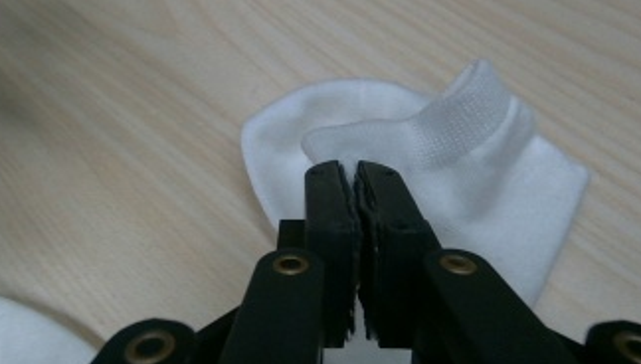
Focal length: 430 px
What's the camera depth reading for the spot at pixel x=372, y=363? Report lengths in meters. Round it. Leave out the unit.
0.11
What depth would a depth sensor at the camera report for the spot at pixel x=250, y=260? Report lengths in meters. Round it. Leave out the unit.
0.14
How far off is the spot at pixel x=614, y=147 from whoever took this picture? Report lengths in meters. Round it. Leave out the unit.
0.15
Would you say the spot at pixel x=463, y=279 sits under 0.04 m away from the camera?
No
